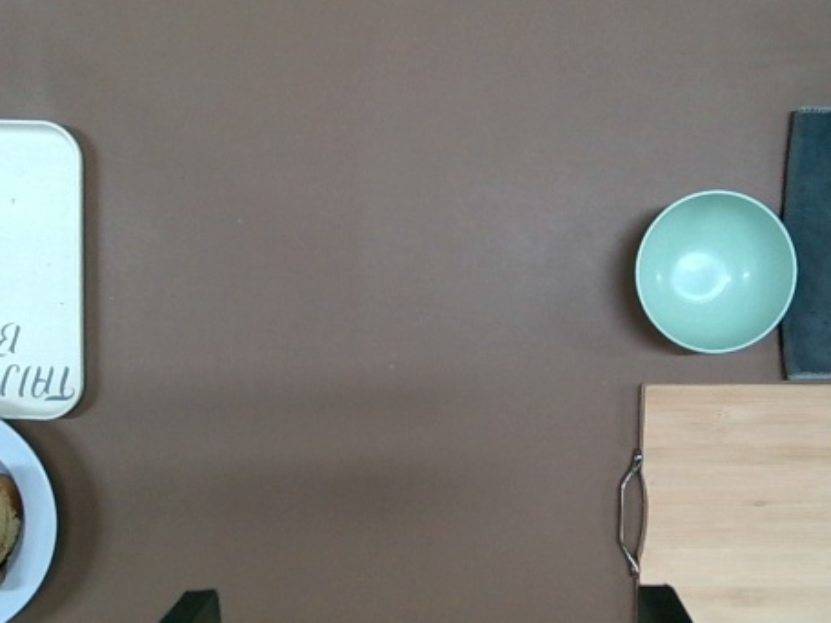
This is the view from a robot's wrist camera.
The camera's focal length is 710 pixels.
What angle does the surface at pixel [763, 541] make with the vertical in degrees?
90 degrees.
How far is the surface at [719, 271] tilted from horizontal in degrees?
10 degrees.
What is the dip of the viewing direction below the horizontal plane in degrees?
85 degrees.
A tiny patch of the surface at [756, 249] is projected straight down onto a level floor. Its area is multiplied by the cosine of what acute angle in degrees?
39 degrees.
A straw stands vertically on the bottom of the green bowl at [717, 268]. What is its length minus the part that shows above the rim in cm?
3.3 centimetres.
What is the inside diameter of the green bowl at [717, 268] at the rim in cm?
12.2 centimetres.
